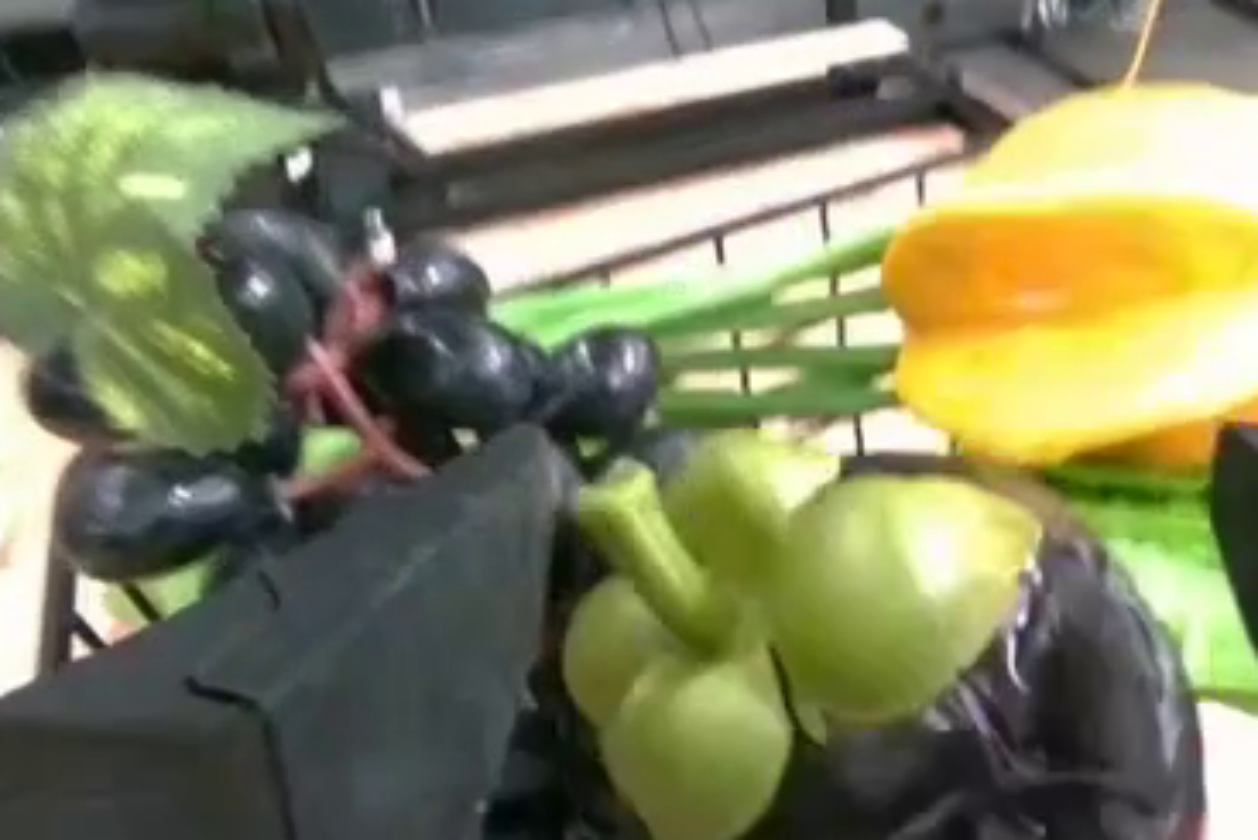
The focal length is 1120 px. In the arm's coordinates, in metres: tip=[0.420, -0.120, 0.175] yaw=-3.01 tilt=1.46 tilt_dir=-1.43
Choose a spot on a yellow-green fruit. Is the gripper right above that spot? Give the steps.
Yellow-green fruit: pixel (697, 738)
Where the gripper would land: (902, 543)
Gap right in the picture ~ -0.022 m
Gap up in the picture ~ -0.011 m
Picture right, in the arm's axes = (cos(yaw), sin(yaw)) = (cos(-3.01), sin(-3.01)) = (-0.991, -0.131)
Picture up, in the arm's axes = (-sin(yaw), cos(yaw)) = (0.131, -0.991)
Move = gap right * picture right + gap up * picture up = -0.022 * (-0.991, -0.131) + (-0.011) * (0.131, -0.991) = (0.020, 0.014) m
Target = tip + move = (0.420, -0.120) + (0.020, 0.014) = (0.440, -0.106) m
Distance to move = sqrt(0.020**2 + 0.014**2) = 0.024 m
Lined up (within 0.02 m)? 0.024 >= 0.02, so no
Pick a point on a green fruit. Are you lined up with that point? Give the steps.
Green fruit: pixel (896, 584)
Where the gripper would land: (902, 543)
Gap right in the picture ~ -0.001 m
Gap up in the picture ~ -0.003 m
Picture right, in the arm's axes = (cos(yaw), sin(yaw)) = (cos(-3.01), sin(-3.01)) = (-0.991, -0.131)
Picture up, in the arm's axes = (-sin(yaw), cos(yaw)) = (0.131, -0.991)
Move = gap right * picture right + gap up * picture up = -0.001 * (-0.991, -0.131) + (-0.003) * (0.131, -0.991) = (0.001, 0.003) m
Target = tip + move = (0.420, -0.120) + (0.001, 0.003) = (0.421, -0.117) m
Distance to move = sqrt(0.001**2 + 0.003**2) = 0.003 m
Lined up (within 0.02 m)? 0.003 < 0.02, so yes
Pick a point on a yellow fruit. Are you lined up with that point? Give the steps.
Yellow fruit: pixel (1126, 279)
Where the gripper would land: (902, 543)
Gap right in the picture ~ 0.042 m
Gap up in the picture ~ 0.072 m
Picture right, in the arm's axes = (cos(yaw), sin(yaw)) = (cos(-3.01), sin(-3.01)) = (-0.991, -0.131)
Picture up, in the arm's axes = (-sin(yaw), cos(yaw)) = (0.131, -0.991)
Move = gap right * picture right + gap up * picture up = 0.042 * (-0.991, -0.131) + 0.072 * (0.131, -0.991) = (-0.032, -0.077) m
Target = tip + move = (0.420, -0.120) + (-0.032, -0.077) = (0.388, -0.197) m
Distance to move = sqrt((-0.032)**2 + (-0.077)**2) = 0.083 m
Lined up (within 0.02 m)? 0.083 >= 0.02, so no
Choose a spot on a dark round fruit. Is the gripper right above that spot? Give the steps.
Dark round fruit: pixel (159, 505)
Where the gripper would land: (902, 543)
Gap right in the picture ~ -0.089 m
Gap up in the picture ~ 0.017 m
Picture right, in the arm's axes = (cos(yaw), sin(yaw)) = (cos(-3.01), sin(-3.01)) = (-0.991, -0.131)
Picture up, in the arm's axes = (-sin(yaw), cos(yaw)) = (0.131, -0.991)
Move = gap right * picture right + gap up * picture up = -0.089 * (-0.991, -0.131) + 0.017 * (0.131, -0.991) = (0.090, -0.005) m
Target = tip + move = (0.420, -0.120) + (0.090, -0.005) = (0.510, -0.125) m
Distance to move = sqrt(0.090**2 + (-0.005)**2) = 0.090 m
Lined up (within 0.02 m)? 0.090 >= 0.02, so no
